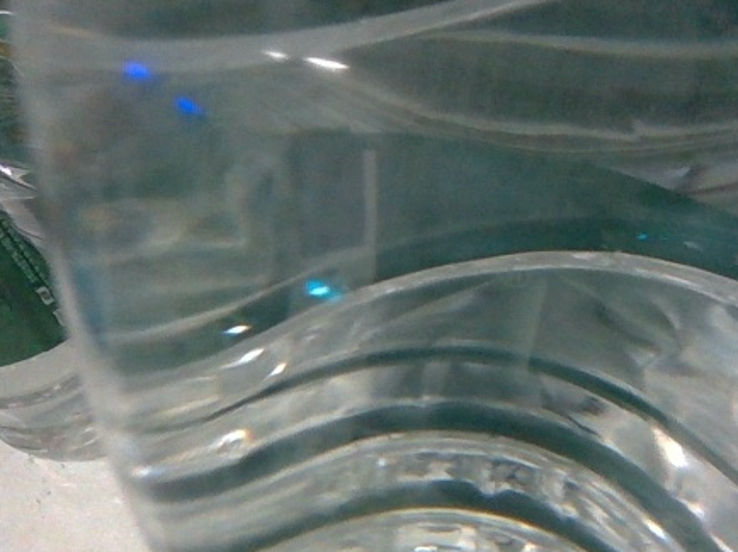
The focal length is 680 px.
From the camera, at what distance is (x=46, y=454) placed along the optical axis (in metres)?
0.22

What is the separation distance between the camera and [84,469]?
220mm

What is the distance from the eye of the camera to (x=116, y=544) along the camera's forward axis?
0.20 metres

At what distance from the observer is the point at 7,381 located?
179mm

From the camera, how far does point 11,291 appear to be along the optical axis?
6.12 inches

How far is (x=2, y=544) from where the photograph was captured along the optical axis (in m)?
0.21

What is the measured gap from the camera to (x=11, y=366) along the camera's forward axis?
0.567ft
